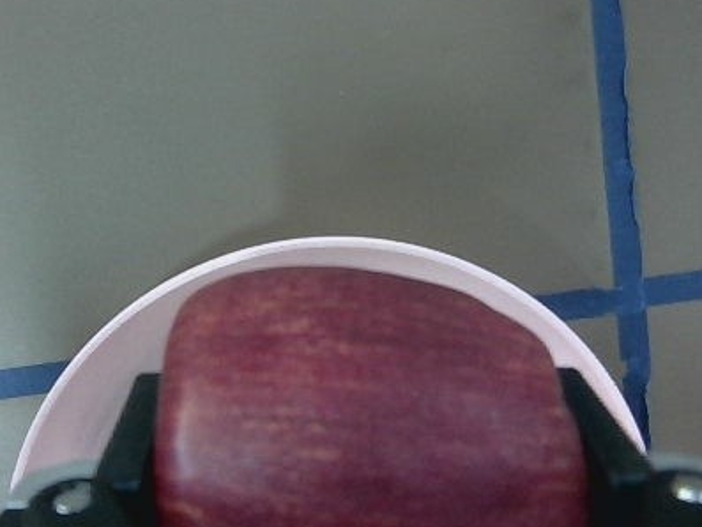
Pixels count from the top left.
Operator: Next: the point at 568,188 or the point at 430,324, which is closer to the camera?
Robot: point at 430,324
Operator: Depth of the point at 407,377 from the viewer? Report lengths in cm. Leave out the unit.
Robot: 12.6
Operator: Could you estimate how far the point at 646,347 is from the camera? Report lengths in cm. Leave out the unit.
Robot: 28.3
